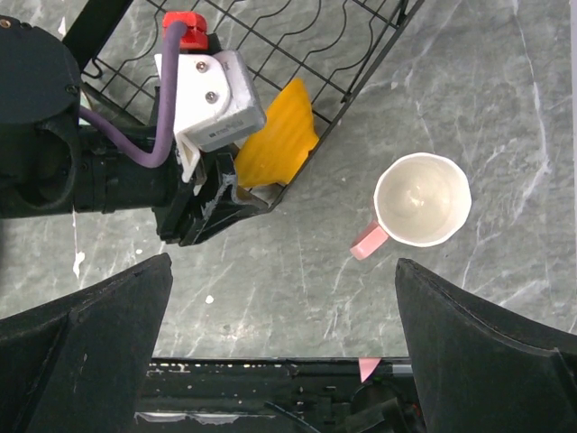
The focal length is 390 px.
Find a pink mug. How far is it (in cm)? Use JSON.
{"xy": [422, 196], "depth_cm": 41.3}
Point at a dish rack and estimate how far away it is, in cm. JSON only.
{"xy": [318, 41], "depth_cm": 44.2}
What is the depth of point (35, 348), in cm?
7.2
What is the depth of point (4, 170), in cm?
18.3
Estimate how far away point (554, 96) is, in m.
0.435
